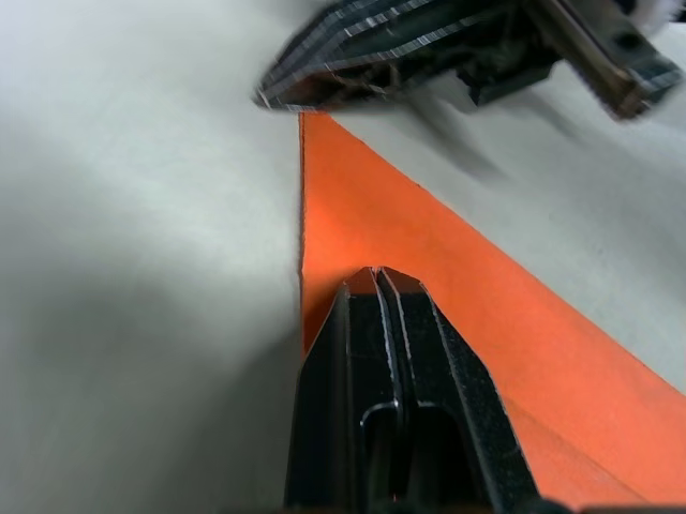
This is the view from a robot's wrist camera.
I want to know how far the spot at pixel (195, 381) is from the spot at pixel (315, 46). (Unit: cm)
Around 8.7 cm.
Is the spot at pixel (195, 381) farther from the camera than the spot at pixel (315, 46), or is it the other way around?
Looks like the spot at pixel (315, 46).
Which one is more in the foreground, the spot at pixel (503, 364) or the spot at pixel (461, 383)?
It's the spot at pixel (461, 383).
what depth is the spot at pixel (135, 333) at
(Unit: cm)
I'd say 8.7 cm.
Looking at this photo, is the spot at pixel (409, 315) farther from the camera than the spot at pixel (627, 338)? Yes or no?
no
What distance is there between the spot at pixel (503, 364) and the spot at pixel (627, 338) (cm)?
Roughly 4.6 cm in a straight line.
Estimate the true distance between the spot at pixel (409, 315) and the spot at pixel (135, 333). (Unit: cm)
My estimate is 5.7 cm.
